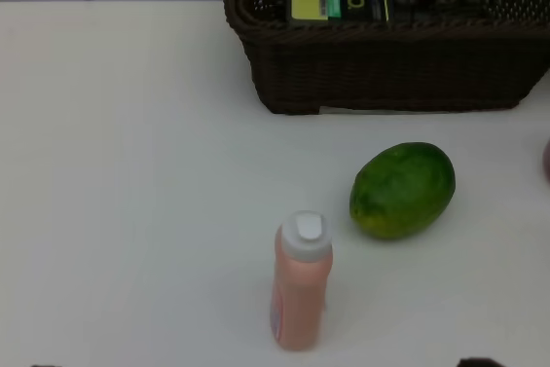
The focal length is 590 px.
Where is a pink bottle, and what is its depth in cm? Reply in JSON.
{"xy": [304, 257], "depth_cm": 31.8}
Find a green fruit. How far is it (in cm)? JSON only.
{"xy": [404, 189], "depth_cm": 40.9}
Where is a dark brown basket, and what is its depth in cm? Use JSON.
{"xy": [454, 63], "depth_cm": 48.3}
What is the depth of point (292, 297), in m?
0.34
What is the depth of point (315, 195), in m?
0.48
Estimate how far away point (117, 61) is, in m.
0.59
